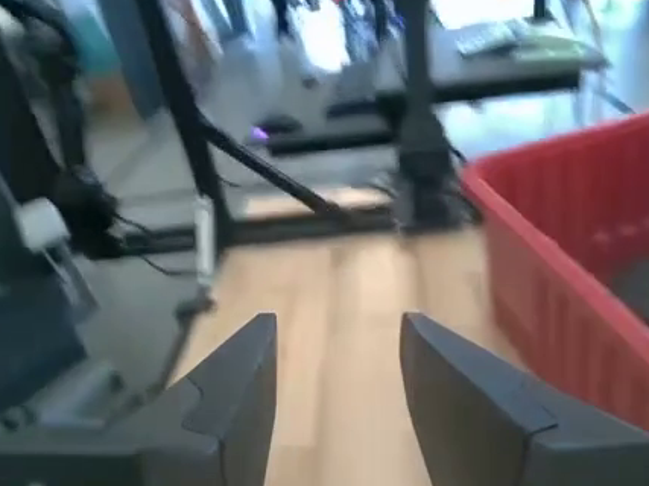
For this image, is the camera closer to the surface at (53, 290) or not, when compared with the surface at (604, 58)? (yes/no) no
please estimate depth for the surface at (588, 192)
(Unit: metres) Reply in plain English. Maybe 0.585m.
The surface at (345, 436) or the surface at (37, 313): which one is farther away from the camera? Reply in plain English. Probably the surface at (37, 313).
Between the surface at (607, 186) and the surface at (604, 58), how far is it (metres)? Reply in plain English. Roughly 0.518m in a straight line.
